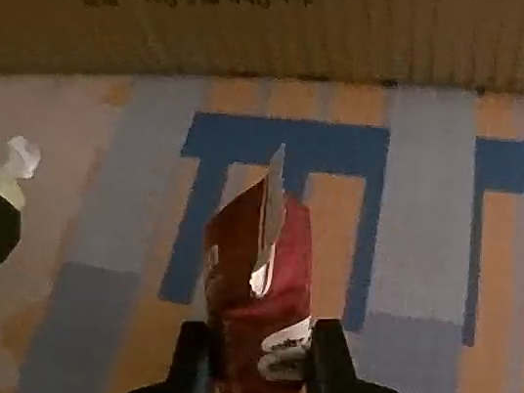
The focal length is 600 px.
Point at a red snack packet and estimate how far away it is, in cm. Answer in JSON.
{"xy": [258, 237], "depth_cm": 10.6}
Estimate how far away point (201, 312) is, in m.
0.15
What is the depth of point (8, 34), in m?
0.19
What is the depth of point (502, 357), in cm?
13.4
